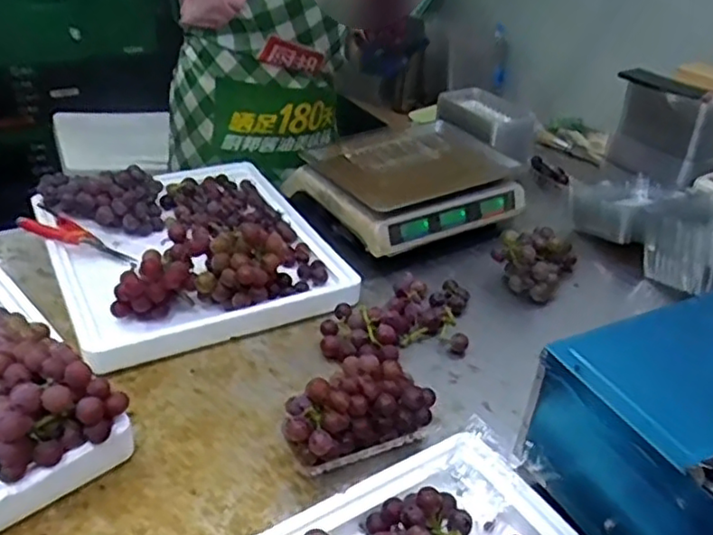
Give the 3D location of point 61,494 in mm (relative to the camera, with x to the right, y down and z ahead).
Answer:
(-294, 227, 664)

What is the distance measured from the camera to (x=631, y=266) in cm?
112.4

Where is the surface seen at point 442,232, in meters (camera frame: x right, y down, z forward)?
(0.145, -0.059, 1.110)

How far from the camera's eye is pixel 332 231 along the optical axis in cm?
115.9

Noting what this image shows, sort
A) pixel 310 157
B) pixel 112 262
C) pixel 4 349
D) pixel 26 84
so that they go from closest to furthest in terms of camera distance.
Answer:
pixel 4 349
pixel 112 262
pixel 310 157
pixel 26 84

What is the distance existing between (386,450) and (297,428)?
0.412ft

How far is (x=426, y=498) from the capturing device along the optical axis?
0.613m

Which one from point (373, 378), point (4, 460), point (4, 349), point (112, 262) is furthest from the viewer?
point (112, 262)

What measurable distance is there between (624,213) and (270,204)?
60.6cm

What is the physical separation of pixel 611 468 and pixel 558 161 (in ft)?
3.050

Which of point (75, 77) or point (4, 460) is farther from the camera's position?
point (75, 77)

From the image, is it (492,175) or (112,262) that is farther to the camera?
(492,175)

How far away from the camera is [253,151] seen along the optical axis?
4.272ft

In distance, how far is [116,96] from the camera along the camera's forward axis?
7.190 ft

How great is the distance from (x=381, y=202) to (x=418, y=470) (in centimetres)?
51.2

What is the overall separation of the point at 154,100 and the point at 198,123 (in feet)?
3.520

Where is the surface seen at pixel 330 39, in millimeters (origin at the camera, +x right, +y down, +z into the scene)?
(-50, -437, 1264)

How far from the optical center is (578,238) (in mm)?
1174

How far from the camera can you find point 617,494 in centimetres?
61.3

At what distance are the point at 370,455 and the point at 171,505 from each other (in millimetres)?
217

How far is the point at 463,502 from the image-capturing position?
0.684 meters

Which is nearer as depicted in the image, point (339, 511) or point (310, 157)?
point (339, 511)

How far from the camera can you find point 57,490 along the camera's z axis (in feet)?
2.144
